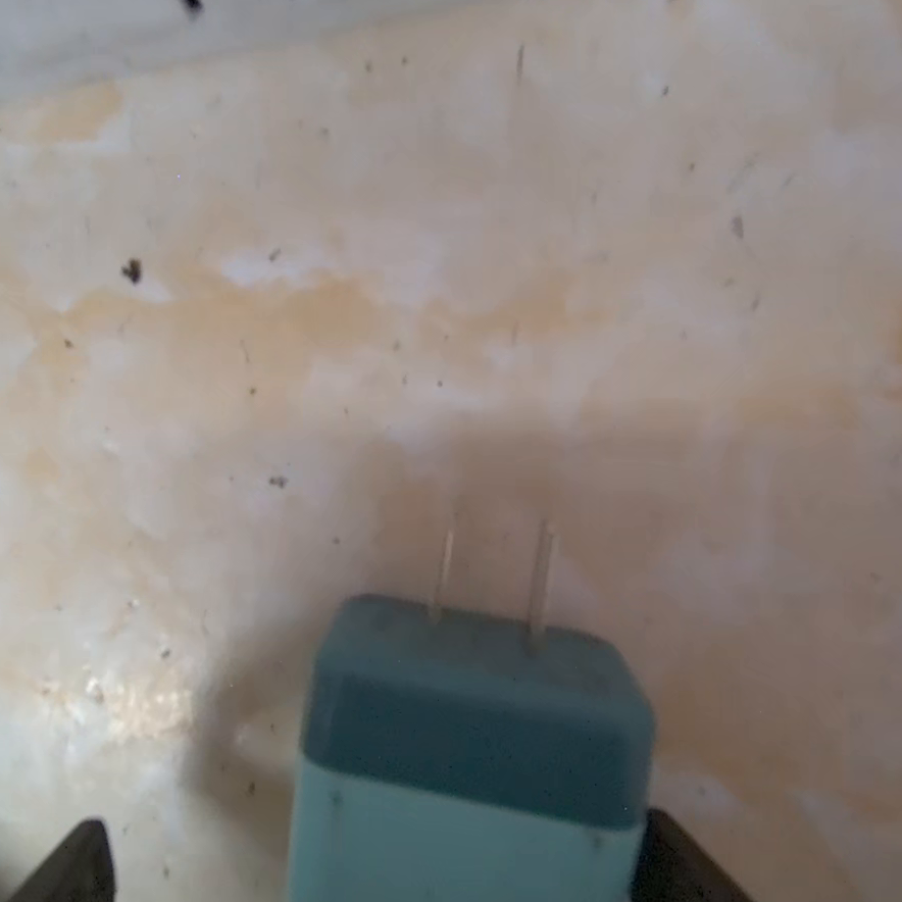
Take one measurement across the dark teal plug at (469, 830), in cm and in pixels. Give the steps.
Actual size ≈ 4.0 cm
Endpoints: (295, 794), (636, 865)
Size in the image = sqrt((636 - 295)^2 + (865 - 794)^2) = 348 px
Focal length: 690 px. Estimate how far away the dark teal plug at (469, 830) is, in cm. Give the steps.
Distance from the camera = focal length * actual size / size in the image = 690 * 4.0 / 348 = 7.9 cm
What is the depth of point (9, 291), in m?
0.110
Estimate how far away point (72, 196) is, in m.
0.107
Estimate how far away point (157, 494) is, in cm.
11.0
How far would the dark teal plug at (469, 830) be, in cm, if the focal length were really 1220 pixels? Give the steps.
Distance from the camera = focal length * actual size / size in the image = 1220 * 4.0 / 348 = 14.0 cm
